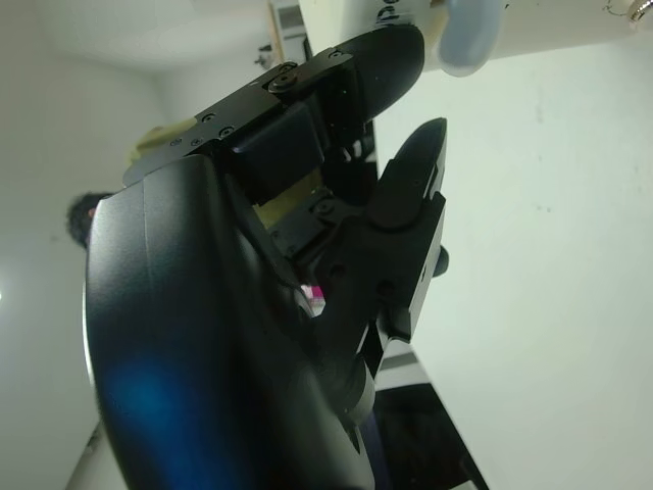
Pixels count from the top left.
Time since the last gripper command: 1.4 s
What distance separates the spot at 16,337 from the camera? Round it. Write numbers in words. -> eighty-six inches
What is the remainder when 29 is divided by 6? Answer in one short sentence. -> The remainder is 5.
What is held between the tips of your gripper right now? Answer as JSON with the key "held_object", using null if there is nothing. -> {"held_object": null}
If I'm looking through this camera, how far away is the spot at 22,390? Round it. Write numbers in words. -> eighty-six inches
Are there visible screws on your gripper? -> Yes, there are.
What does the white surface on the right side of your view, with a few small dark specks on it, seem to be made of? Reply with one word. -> Plastic
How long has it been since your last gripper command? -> 1.4 seconds
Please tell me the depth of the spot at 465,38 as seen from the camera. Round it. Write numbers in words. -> four inches
